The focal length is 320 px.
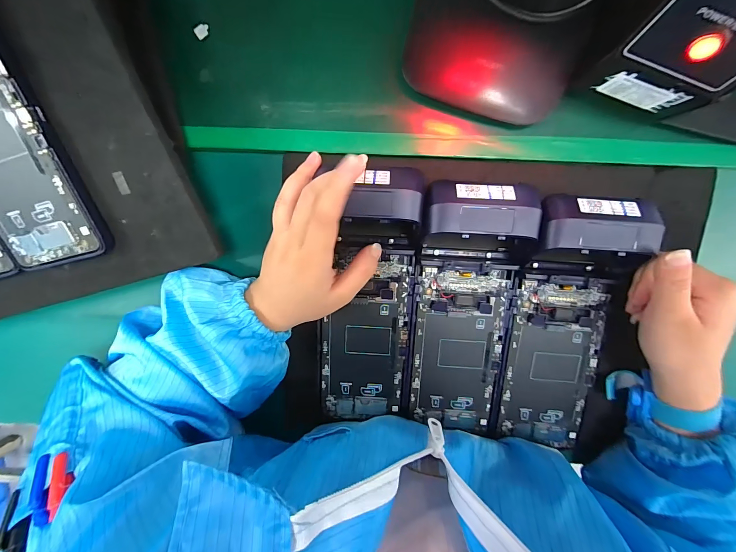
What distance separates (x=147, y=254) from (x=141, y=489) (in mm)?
151

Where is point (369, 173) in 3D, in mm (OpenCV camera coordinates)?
(1, -70, 220)

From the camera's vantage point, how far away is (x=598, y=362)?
0.273m

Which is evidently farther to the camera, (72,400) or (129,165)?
(72,400)

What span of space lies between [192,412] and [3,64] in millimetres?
252

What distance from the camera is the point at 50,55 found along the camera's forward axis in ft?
0.617

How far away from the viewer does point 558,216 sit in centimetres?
22.0

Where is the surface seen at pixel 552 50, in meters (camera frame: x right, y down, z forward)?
(0.128, -0.156, 0.221)

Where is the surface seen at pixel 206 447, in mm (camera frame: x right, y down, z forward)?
(-117, 125, 231)

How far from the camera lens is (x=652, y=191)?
262 millimetres

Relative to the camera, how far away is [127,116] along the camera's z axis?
19.7 centimetres

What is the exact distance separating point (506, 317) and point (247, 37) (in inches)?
12.00

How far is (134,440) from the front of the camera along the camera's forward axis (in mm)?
213

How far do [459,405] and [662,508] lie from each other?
0.557ft

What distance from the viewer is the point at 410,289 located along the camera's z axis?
0.268 metres

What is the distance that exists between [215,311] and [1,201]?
15.6cm

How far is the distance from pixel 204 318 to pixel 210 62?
0.652 feet

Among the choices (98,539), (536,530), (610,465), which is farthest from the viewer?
(610,465)

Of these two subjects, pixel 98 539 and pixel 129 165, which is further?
pixel 129 165

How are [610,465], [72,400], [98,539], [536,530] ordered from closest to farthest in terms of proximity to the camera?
[98,539] → [536,530] → [72,400] → [610,465]

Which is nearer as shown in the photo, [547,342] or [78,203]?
[78,203]

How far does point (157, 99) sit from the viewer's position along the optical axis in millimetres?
226

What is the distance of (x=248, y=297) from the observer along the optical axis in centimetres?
25.1
